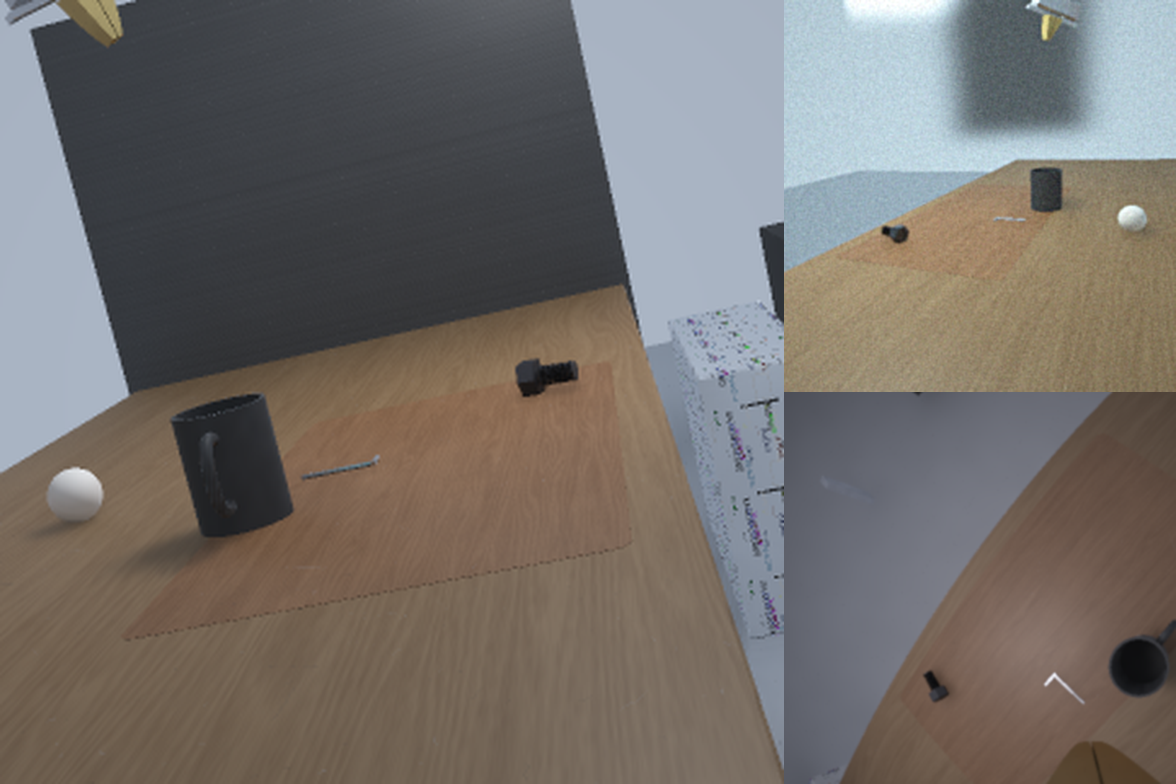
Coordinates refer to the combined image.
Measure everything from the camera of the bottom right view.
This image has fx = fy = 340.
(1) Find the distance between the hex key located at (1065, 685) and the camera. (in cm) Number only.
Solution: 48.5
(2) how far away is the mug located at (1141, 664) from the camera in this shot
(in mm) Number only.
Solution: 430
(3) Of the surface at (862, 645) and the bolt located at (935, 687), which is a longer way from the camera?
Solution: surface at (862, 645)
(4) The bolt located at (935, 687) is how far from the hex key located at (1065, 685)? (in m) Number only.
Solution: 0.233
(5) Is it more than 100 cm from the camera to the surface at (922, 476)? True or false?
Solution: true
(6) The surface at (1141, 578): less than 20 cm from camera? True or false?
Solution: false
